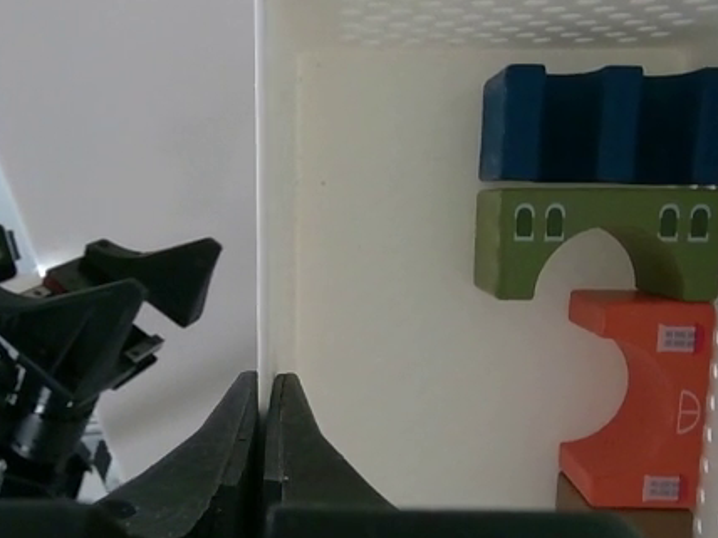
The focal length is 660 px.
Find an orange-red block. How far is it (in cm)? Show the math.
Pixel: (641, 406)
Edges: (628, 510), (643, 293)
Size in the image = √((643 − 628)² + (510 − 293)²) = 218 px
Actual size ≈ 6.8 cm
Distance = focal length × actual size / size in the image = 660 × 6.8 / 218 = 20.6 cm
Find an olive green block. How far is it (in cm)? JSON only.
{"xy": [527, 242], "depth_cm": 19.4}
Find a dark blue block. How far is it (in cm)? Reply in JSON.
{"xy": [603, 124], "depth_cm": 19.0}
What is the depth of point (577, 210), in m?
0.193
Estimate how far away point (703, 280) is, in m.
0.193
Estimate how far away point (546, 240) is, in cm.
19.5
